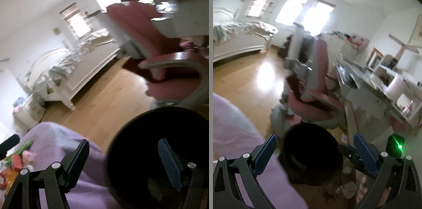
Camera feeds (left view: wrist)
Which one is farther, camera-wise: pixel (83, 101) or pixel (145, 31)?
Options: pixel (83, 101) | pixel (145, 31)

pixel (83, 101)

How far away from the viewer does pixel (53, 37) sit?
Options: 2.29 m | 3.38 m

3.38 m

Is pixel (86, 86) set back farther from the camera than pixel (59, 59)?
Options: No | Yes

No

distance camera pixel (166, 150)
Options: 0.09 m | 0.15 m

0.09 m

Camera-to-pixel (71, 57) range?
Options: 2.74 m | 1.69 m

1.69 m

